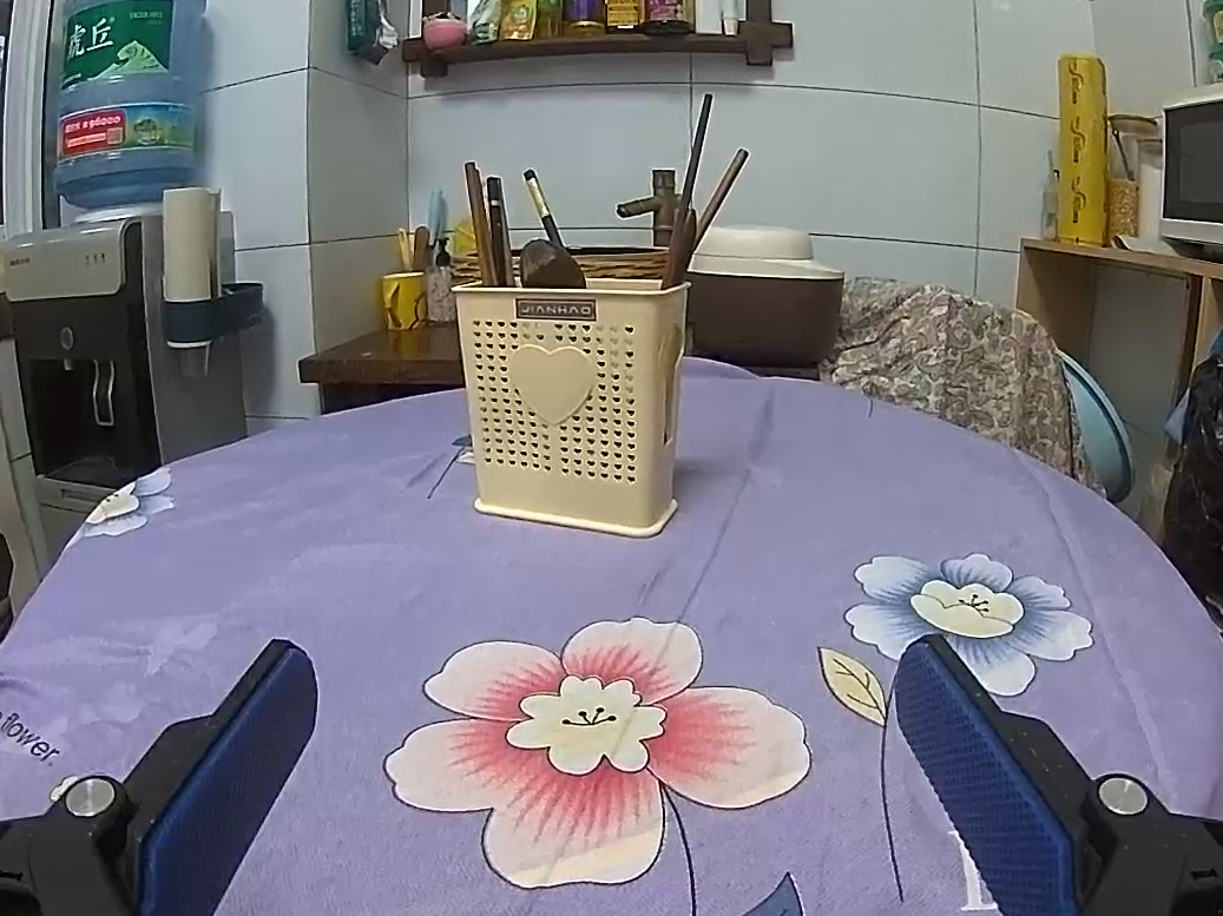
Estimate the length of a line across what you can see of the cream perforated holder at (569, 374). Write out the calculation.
Actual span ≈ 13.5 cm
Edges: (469, 409), (676, 409)
Apparent span = 676 - 469 = 207 px
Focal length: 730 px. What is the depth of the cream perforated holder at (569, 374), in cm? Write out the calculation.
Depth = focal length · actual span / apparent span = 730 · 13.5 / 207 = 47.6 cm
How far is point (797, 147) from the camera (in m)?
1.303
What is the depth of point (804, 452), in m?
0.598
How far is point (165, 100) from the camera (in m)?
0.891
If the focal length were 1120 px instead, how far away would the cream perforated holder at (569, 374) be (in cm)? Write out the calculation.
Depth = focal length · actual span / apparent span = 1120 · 13.5 / 207 = 73.0 cm
